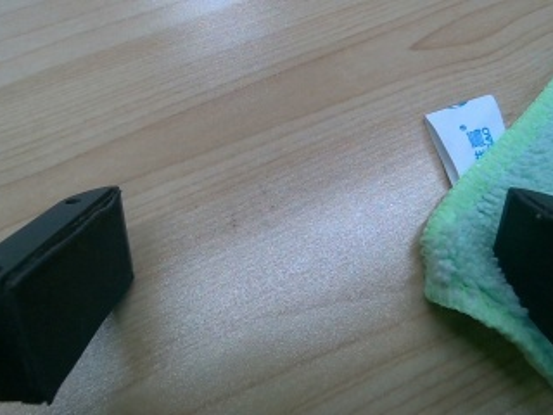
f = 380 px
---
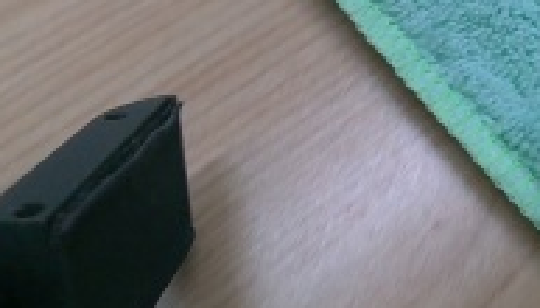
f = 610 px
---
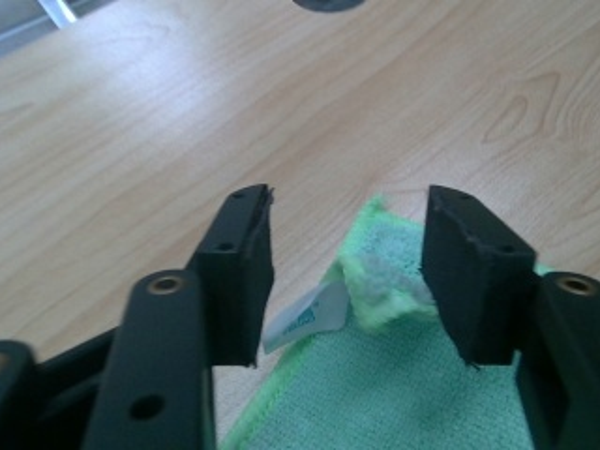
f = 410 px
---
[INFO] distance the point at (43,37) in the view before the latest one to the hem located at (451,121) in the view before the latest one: 8.2 cm
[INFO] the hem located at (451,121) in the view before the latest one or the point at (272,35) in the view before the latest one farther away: the point at (272,35) in the view before the latest one
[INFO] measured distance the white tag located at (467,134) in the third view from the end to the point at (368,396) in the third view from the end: 7.9 cm
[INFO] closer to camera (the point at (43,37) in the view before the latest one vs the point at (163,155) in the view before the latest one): the point at (163,155) in the view before the latest one
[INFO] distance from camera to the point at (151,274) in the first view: 9.6 cm
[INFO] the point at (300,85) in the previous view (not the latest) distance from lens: 11.5 cm
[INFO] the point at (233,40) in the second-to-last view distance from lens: 12.1 cm
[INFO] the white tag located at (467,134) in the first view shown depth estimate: 11.1 cm
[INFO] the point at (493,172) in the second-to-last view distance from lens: 9.4 cm
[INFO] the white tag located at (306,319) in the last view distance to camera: 13.5 cm
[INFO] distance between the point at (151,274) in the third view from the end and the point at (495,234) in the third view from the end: 8.5 cm
